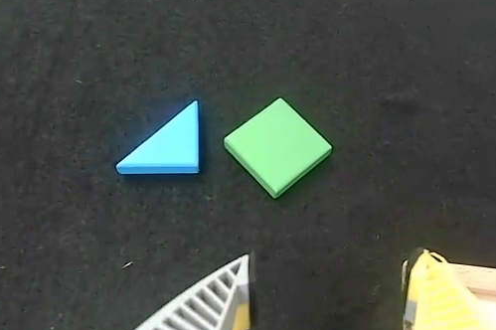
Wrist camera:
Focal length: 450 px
distance from the green square at (277, 147) to the light blue triangle at (165, 149) - 2 inches
the light blue triangle depth (from camera) - 8 inches
